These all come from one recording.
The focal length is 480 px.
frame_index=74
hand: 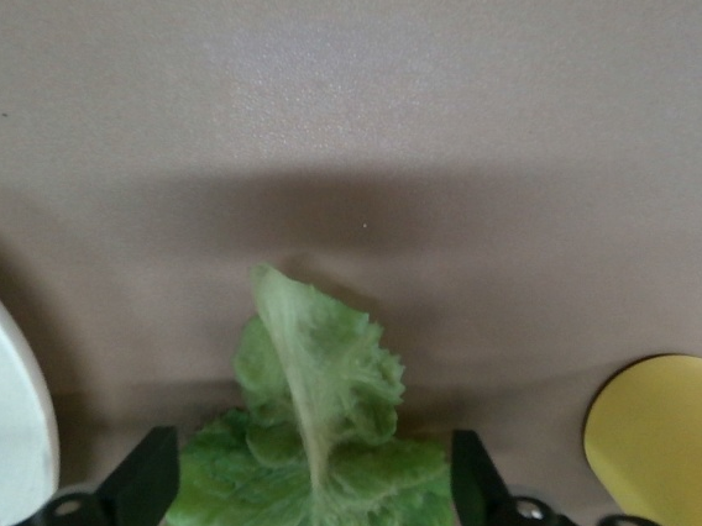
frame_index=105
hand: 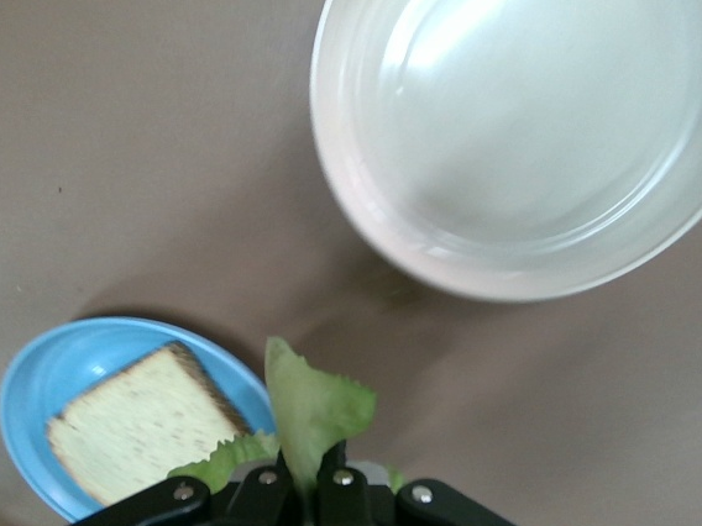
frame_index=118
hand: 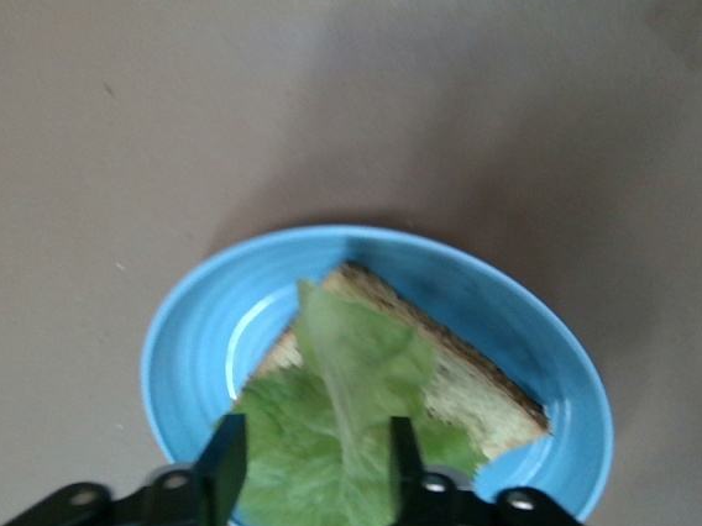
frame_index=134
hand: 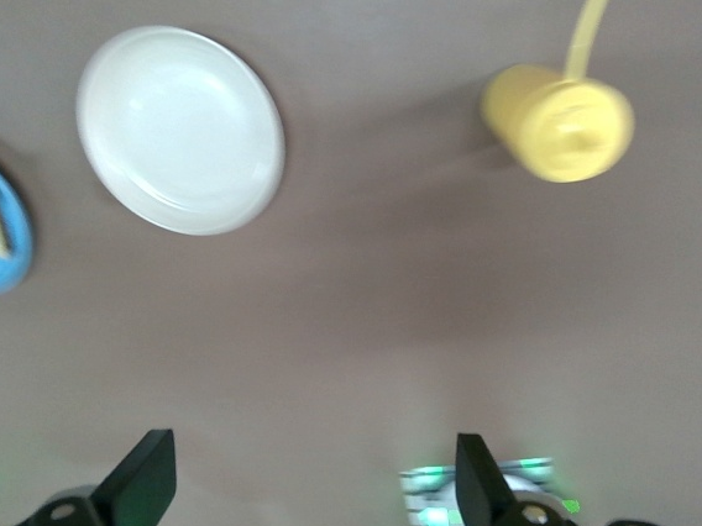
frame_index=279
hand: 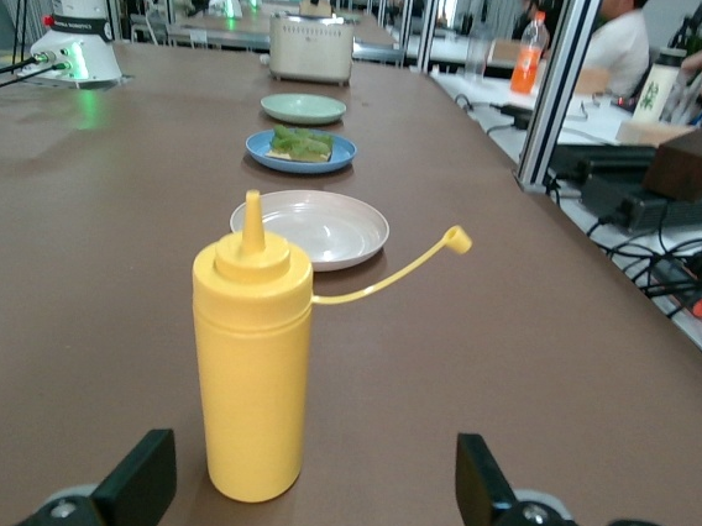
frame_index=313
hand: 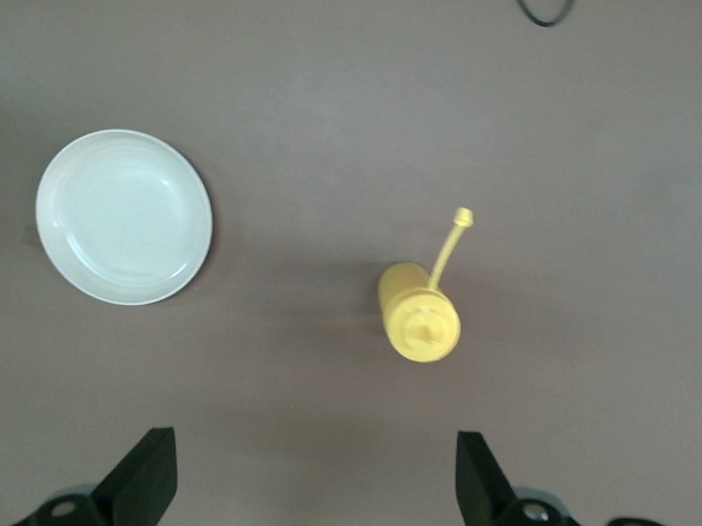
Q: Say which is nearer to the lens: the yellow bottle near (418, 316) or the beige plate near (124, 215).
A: The yellow bottle is closer.
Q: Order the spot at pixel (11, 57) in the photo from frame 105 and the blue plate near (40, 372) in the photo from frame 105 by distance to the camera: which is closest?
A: The closer one is the spot at pixel (11, 57) in the photo from frame 105.
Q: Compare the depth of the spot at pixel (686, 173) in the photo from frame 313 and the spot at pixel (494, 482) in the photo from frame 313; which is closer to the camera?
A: That would be the spot at pixel (494, 482) in the photo from frame 313.
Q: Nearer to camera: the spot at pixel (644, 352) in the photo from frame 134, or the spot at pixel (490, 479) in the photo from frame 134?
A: It's the spot at pixel (490, 479) in the photo from frame 134.
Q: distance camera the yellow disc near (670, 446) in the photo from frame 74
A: It's roughly 15.1 cm from the lens.
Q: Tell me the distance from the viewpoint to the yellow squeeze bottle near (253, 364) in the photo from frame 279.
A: Its depth is about 24.4 cm.
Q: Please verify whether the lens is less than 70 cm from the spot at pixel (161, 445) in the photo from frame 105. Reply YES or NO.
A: YES
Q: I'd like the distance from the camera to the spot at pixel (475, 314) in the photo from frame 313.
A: The depth is 58.0 cm.
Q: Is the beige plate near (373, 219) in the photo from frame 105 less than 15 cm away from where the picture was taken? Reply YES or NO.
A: NO
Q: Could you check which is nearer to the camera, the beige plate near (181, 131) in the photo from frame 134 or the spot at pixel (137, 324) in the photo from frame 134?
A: The nearer one is the beige plate near (181, 131) in the photo from frame 134.
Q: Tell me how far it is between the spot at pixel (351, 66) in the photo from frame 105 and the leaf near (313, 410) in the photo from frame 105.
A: Around 16.1 cm.
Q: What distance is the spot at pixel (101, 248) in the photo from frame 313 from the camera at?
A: The depth is 56.4 cm.
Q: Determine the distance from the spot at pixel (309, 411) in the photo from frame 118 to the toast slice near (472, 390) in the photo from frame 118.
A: roughly 6.6 cm
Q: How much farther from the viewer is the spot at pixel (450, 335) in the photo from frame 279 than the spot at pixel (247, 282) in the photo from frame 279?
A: The gap is 24.2 cm.
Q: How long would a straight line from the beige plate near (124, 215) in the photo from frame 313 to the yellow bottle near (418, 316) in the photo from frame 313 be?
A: Just about 36.9 cm.
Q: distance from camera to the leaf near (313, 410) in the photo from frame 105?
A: Estimated at 13.9 cm.
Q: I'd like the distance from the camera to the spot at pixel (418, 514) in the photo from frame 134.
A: Roughly 72.3 cm from the viewpoint.
